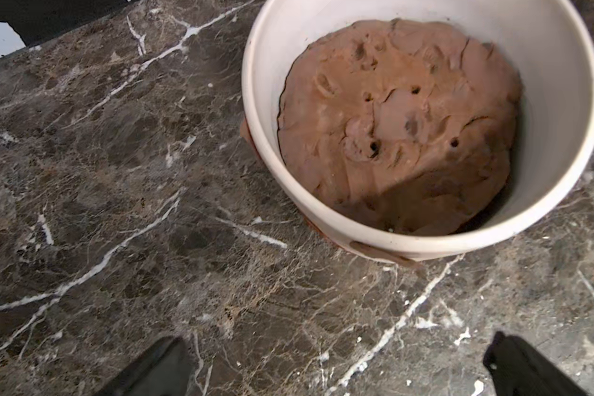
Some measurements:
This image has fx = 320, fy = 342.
<question>The lumpy brown soil mass at column 401, row 96, left or right of the fingertips, and how much?
Options: right: 5 centimeters | left: 5 centimeters</question>
<answer>right: 5 centimeters</answer>
<question>How much farther forward along the approach axis is the lumpy brown soil mass at column 401, row 96 than the fingertips?
Options: 9 centimeters | 17 centimeters | 12 centimeters | 6 centimeters</question>
<answer>17 centimeters</answer>
